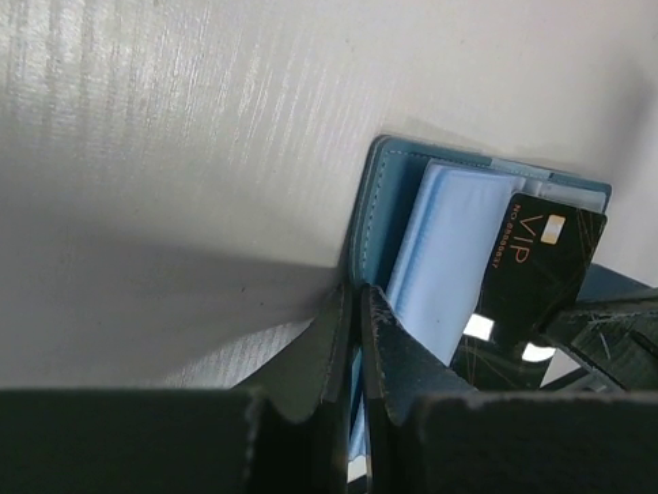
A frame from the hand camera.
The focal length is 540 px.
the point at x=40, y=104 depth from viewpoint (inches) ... 3.1
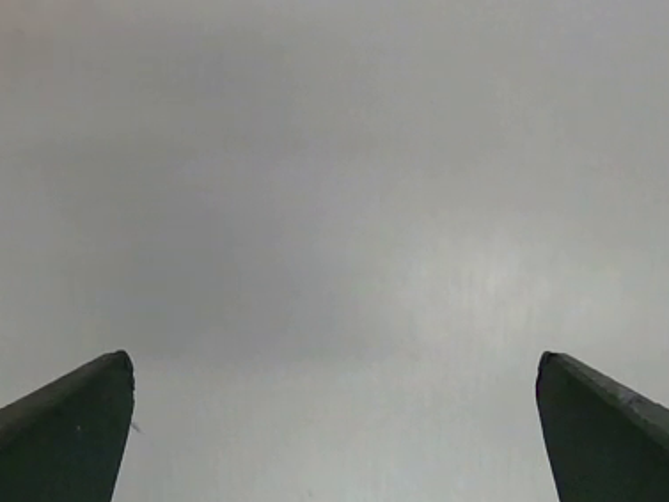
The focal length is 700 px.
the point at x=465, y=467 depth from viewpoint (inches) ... 13.0
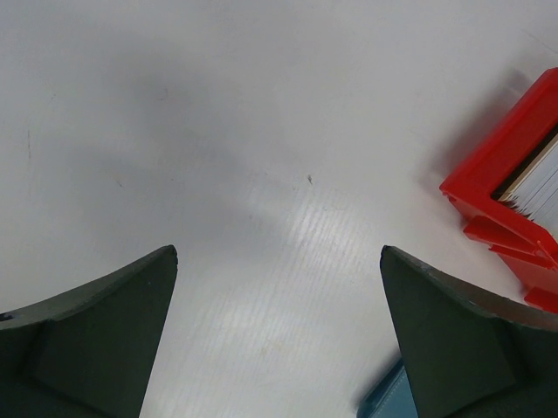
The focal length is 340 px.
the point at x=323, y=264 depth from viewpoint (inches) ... 10.2
